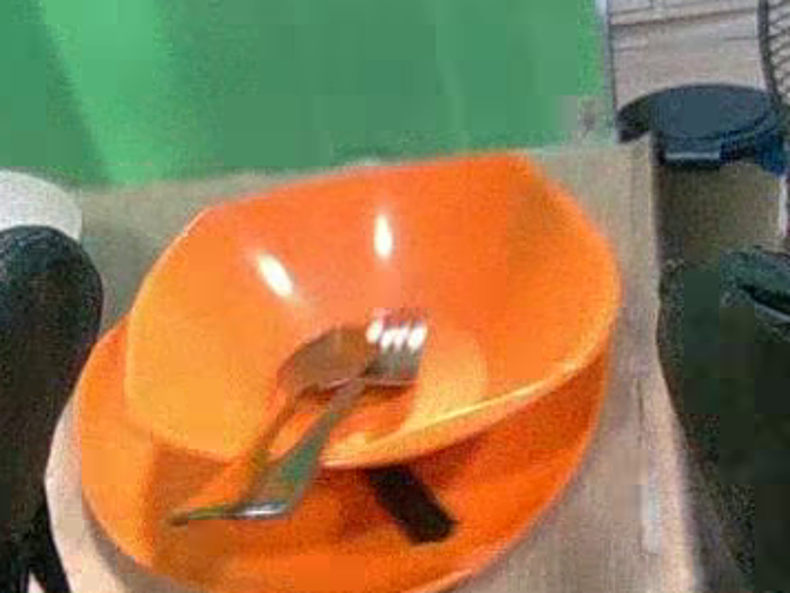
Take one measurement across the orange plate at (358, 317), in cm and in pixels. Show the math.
Physical span ~ 17.8 cm
Endpoints: (127, 351), (617, 281)
Span in the image = sqrt((617 - 127)**2 + (351 - 281)**2) = 495 px
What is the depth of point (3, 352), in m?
0.077
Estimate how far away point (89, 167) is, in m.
0.593
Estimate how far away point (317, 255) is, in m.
0.392
